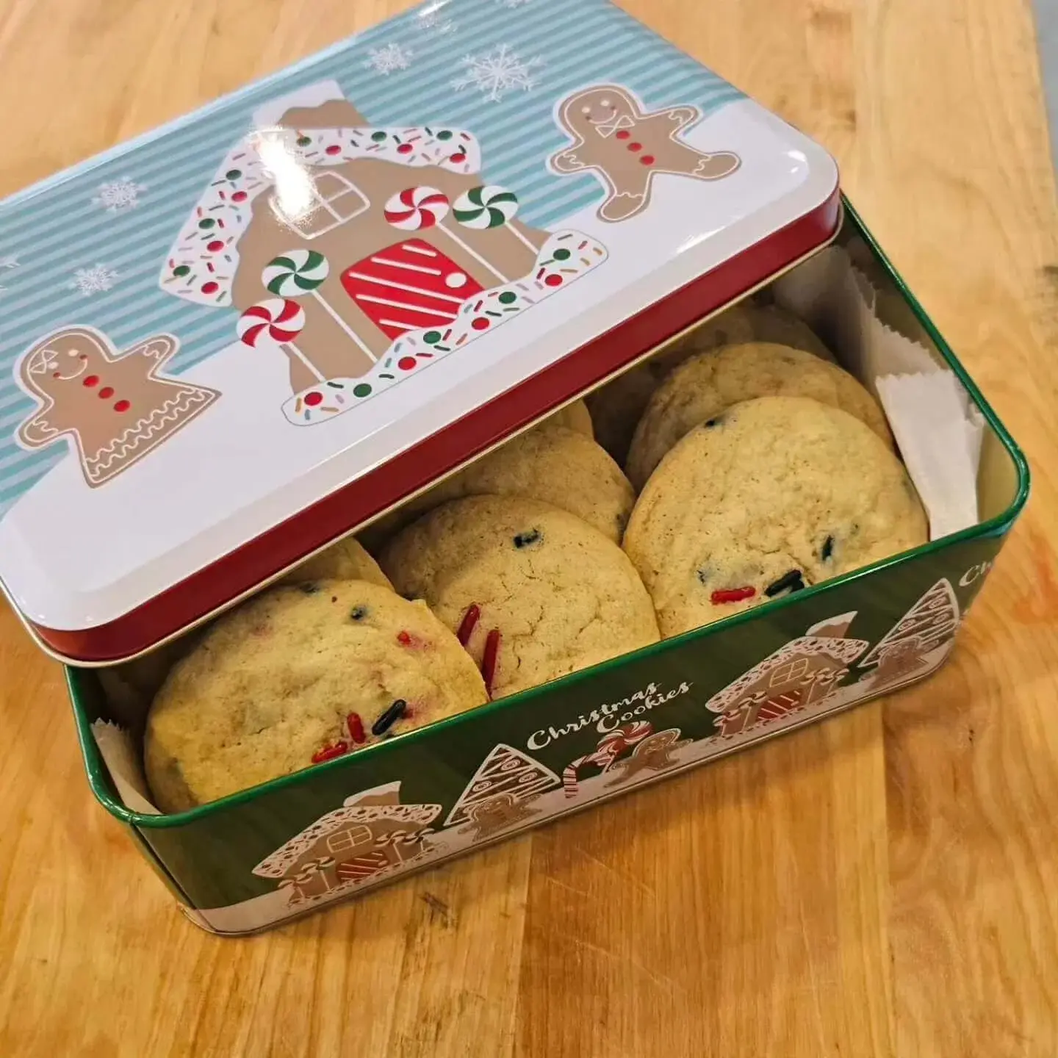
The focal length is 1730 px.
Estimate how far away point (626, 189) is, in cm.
41.0
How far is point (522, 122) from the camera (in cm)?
43.2
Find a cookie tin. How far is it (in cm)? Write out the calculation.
Pixel: (563, 718)
Opposite edges: (170, 880), (1022, 502)
Span in pixels = √((1022 − 170)² + (880 − 502)²) = 932 px
Real span ≈ 20.9 cm
Depth = focal length × real span / span in pixels = 1730 × 20.9 / 932 = 38.8 cm
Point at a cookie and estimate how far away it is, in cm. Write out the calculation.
Pixel: (300, 689)
Opposite edges: (144, 746), (449, 632)
Span in pixels = √((449 − 144)² + (746 − 632)²) = 326 px
Real span ≈ 7.2 cm
Depth = focal length × real span / span in pixels = 1730 × 7.2 / 326 = 38.2 cm
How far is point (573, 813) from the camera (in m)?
0.42
